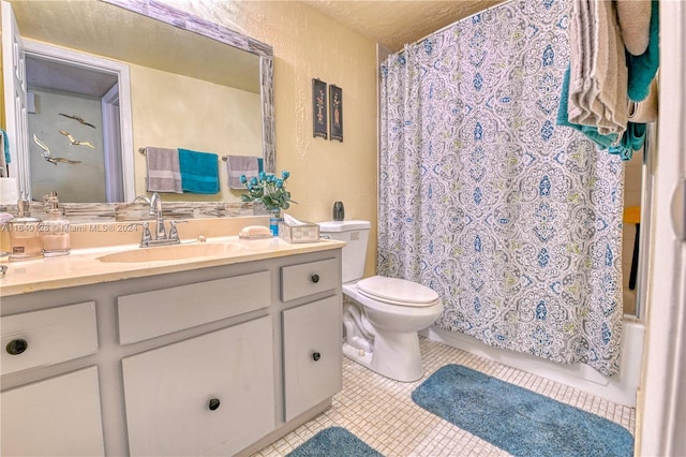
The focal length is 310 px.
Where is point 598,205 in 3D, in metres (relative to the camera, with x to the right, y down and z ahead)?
(1.17, -0.11, 1.43)

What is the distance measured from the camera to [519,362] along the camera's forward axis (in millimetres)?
1771

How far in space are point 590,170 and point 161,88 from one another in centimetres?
199

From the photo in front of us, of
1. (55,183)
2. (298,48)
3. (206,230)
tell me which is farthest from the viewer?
(298,48)

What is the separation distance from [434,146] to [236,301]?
1533 millimetres

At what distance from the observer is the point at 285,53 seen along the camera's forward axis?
1.79 meters

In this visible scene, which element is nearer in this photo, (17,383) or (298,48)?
(17,383)

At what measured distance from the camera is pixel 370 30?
215cm

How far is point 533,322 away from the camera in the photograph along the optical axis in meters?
1.66

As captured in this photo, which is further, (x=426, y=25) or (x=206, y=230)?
(x=426, y=25)

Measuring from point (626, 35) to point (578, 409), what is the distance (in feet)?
5.24

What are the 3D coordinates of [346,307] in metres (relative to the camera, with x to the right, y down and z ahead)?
(0.02, 0.52, 2.08)

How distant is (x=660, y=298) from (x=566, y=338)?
1.51 meters

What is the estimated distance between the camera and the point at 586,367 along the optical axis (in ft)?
5.11

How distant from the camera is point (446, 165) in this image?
6.34 feet

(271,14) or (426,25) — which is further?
(426,25)

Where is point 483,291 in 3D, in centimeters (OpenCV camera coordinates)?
(83, 37, 183)

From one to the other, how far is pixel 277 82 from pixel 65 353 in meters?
1.54

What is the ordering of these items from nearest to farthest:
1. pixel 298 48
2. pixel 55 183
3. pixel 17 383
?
pixel 17 383 → pixel 55 183 → pixel 298 48

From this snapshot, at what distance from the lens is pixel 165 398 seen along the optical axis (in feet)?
3.00

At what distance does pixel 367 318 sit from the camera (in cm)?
185

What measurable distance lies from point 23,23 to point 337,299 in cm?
154

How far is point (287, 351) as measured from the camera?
1.21 m
